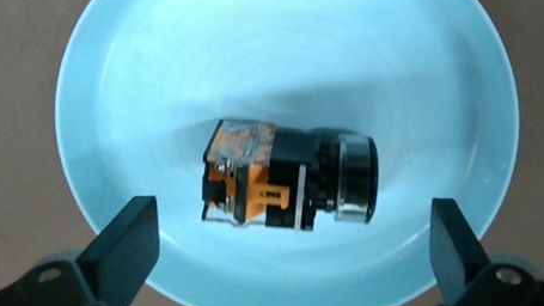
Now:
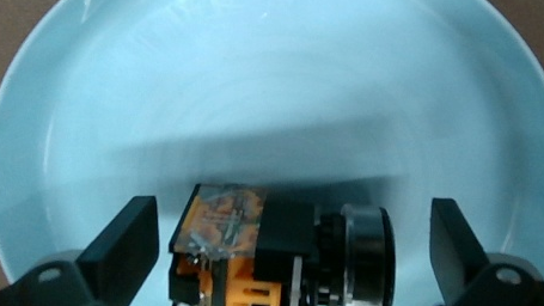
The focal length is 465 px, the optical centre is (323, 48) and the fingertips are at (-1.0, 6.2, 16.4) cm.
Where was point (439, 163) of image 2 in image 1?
[415, 104]
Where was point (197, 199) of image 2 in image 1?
[222, 129]
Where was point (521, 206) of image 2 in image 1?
[479, 149]
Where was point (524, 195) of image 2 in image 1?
[481, 140]
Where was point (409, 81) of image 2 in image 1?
[393, 38]
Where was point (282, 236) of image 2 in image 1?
[290, 152]
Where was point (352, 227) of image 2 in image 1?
[344, 150]
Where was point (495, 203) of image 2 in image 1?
[458, 139]
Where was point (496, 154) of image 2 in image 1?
[460, 99]
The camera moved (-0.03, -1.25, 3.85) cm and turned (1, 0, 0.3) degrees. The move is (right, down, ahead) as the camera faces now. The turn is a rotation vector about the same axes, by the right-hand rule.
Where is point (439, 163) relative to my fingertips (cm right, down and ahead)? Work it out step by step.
Match in image 1: (415, 104)
Lens distortion: small
Without the rotation = (415, 104) rotated by (-1, 0, -0.3) degrees = (416, 112)
Parallax in y = 112 - 163 = -51 px
Pixels from centre = 112 - 48 = 64 px
Depth = (focal length * move down - pixels from centre * move ahead) / parallax = (465 * (-1.25) - 64 * 3.85) / (-51) = (-581.25 - 246.4) / (-51) = -827.65 / (-51) = 16.2 cm
Right of the camera = (x - centre x) * depth / focal length = (439 - 323) * 16.2 / 465 = 4.0 cm
Down from the camera = (y - centre y) * depth / focal length = (163 - 48) * 16.2 / 465 = 4.0 cm
Offset = (right, down, depth) - fingertips = (4.0, 4.0, 16.2) - (-1.0, 6.2, 16.4) = (5.0, -2.2, -0.2) cm
If I closed now, would that point be between the fingertips? no
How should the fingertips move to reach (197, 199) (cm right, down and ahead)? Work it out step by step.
Match in image 1: (222, 129)
Lens distortion: small
Without the rotation = (222, 129) rotated by (-1, 0, -0.3) degrees = (222, 138)
Parallax in y = 138 - 199 = -61 px
Pixels from centre = 138 - 48 = 90 px
Depth = (focal length * move down - pixels from centre * move ahead) / parallax = (465 * (-1.25) - 90 * 3.85) / (-61) = (-581.25 - 346.5) / (-61) = -927.75 / (-61) = 15.2 cm
Right of the camera = (x - centre x) * depth / focal length = (197 - 323) * 15.2 / 465 = -4.1 cm
Down from the camera = (y - centre y) * depth / focal length = (199 - 48) * 15.2 / 465 = 4.9 cm
Offset = (right, down, depth) - fingertips = (-4.1, 4.9, 15.2) - (-1.0, 6.2, 16.4) = (-3.1, -1.3, -1.2) cm
If I closed now, would that point be between the fingertips? maybe
